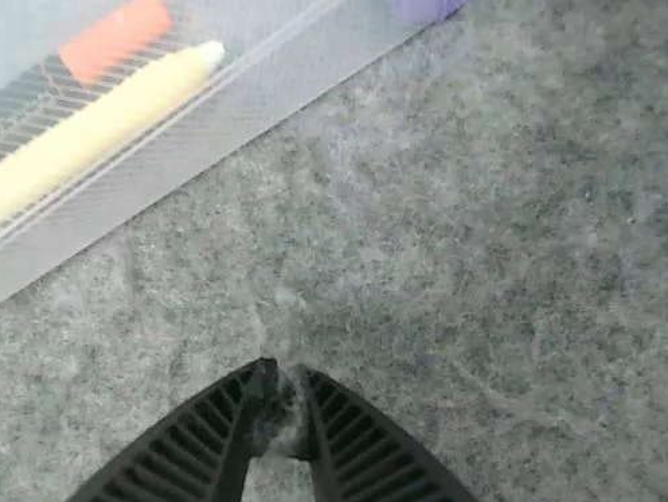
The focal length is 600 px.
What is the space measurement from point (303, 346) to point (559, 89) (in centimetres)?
8.3

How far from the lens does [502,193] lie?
5.48 inches

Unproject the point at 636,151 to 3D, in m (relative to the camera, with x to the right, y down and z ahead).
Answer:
(0.068, -0.022, 0.139)

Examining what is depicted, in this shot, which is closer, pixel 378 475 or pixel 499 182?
pixel 378 475

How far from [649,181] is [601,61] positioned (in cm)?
3.0

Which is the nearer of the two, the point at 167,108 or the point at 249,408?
the point at 249,408

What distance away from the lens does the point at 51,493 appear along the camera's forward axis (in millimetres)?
133

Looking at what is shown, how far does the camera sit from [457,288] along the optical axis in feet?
0.446

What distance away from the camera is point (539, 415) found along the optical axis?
131mm

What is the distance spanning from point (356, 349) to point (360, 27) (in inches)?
2.99

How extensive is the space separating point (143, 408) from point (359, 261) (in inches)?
2.32

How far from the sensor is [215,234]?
0.461ft

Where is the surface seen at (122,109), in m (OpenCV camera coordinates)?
(-0.050, -0.034, 0.146)

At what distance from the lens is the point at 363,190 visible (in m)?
0.141

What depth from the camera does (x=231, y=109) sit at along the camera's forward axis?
0.476 ft

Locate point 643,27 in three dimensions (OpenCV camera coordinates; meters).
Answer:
(0.072, -0.052, 0.144)

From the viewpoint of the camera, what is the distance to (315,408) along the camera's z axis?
4.52 inches

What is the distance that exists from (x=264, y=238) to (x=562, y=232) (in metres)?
0.067

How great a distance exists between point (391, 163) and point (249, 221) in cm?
3.6

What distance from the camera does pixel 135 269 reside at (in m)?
0.140
